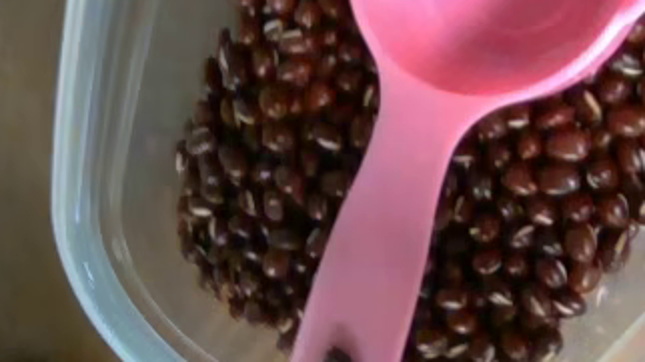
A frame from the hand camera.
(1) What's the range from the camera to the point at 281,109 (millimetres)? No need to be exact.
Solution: 131
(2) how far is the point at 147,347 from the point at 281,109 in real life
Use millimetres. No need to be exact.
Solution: 64
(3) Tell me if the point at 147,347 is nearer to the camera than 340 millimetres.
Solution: yes
